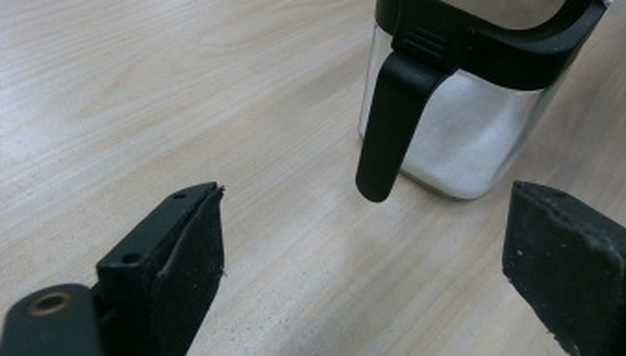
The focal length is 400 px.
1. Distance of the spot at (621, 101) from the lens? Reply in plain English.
Along the camera's viewing axis, the spot at (621, 101) is 24.0 centimeters out.
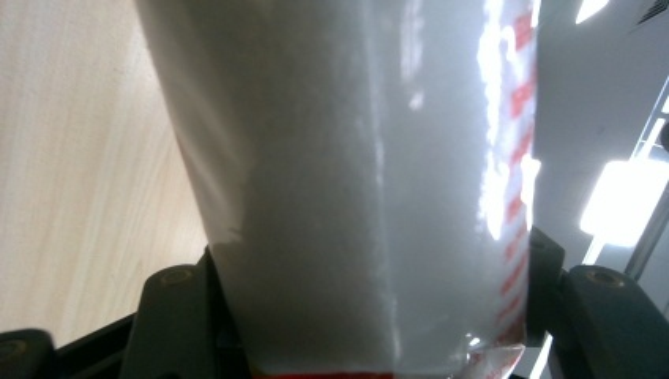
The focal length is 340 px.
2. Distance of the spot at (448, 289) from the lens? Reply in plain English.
Along the camera's viewing axis, the spot at (448, 289) is 6.5 centimeters out.
